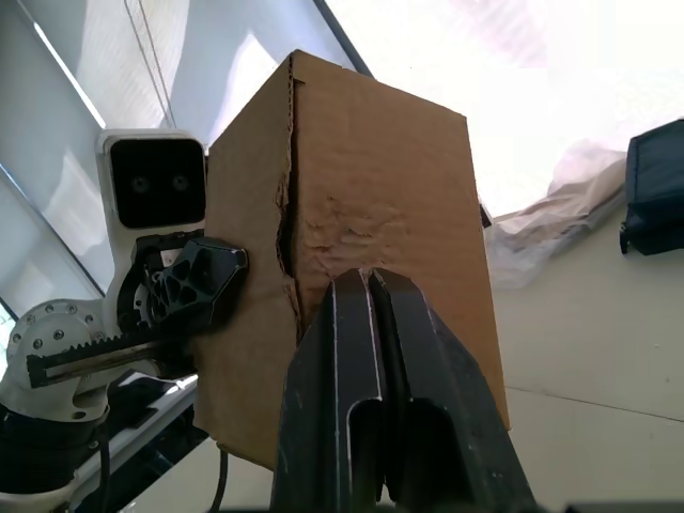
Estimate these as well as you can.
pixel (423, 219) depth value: 5 inches.
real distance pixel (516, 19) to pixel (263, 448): 32 inches.
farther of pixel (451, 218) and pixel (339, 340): Pixel (451, 218).
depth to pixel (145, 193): 8 inches.
